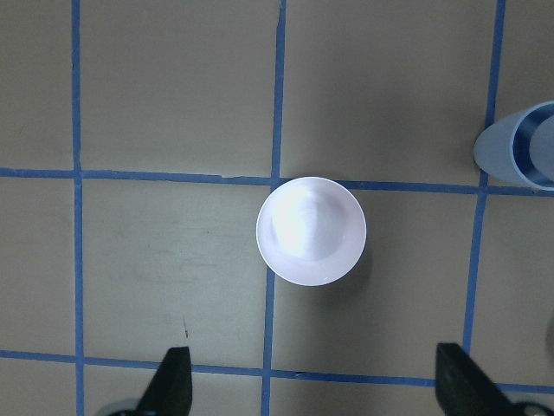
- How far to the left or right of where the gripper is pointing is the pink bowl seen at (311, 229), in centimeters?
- 2.5cm to the right, approximately.
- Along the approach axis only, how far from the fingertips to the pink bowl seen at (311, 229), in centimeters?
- Approximately 31.2cm.
